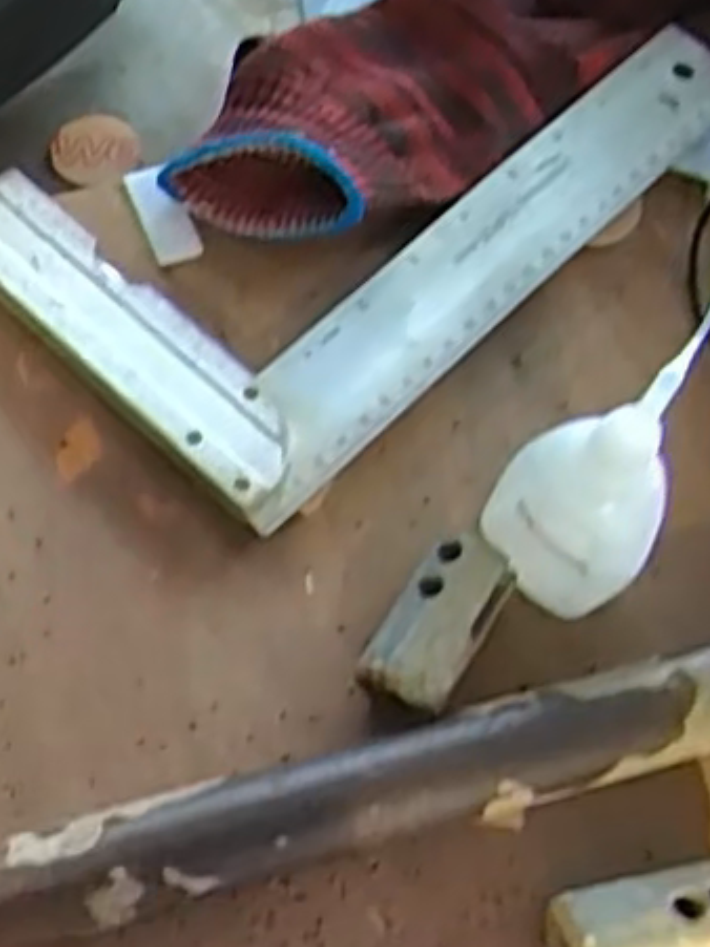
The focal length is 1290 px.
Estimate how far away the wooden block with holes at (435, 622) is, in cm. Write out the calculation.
Edges: (486, 542), (392, 697)
Real size ≈ 5.1 cm
Size in the image = √((486 - 392)² + (697 - 542)²) = 181 px
Distance from the camera = focal length · real size / size in the image = 1290 · 5.1 / 181 = 36.3 cm
